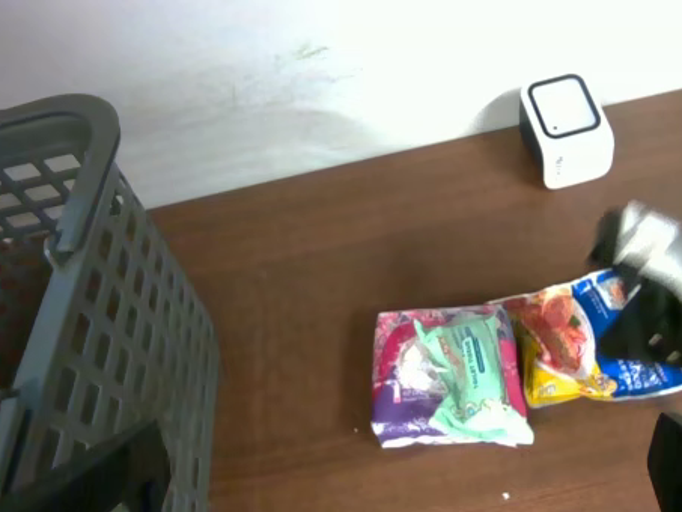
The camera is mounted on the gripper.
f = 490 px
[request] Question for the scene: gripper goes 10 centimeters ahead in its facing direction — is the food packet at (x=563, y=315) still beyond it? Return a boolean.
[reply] True
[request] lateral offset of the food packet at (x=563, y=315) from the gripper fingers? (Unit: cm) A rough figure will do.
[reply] 15 centimeters right.
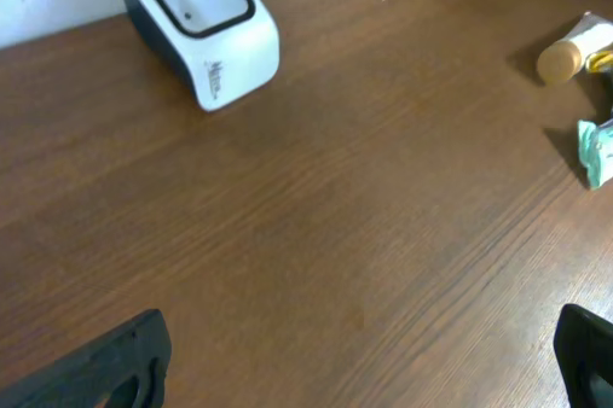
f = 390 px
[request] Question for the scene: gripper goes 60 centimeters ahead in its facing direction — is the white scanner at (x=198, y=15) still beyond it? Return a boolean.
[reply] False
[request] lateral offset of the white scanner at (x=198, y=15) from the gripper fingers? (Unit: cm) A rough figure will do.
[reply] 13 centimeters left.
